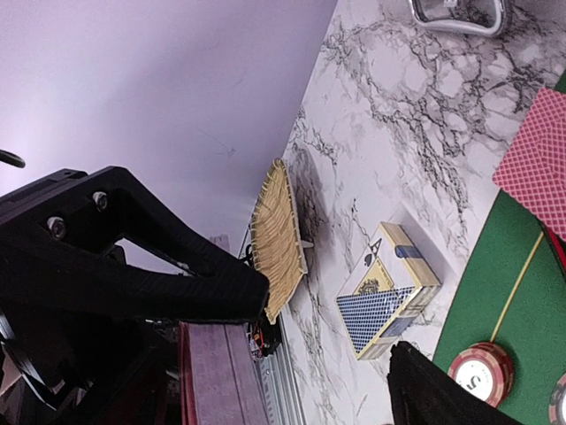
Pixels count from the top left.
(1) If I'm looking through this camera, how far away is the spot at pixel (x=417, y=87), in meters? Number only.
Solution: 0.216
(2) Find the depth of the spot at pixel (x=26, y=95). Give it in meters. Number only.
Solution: 0.393
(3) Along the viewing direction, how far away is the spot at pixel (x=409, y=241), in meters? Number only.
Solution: 0.206
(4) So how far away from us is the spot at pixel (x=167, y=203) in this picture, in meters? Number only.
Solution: 0.606
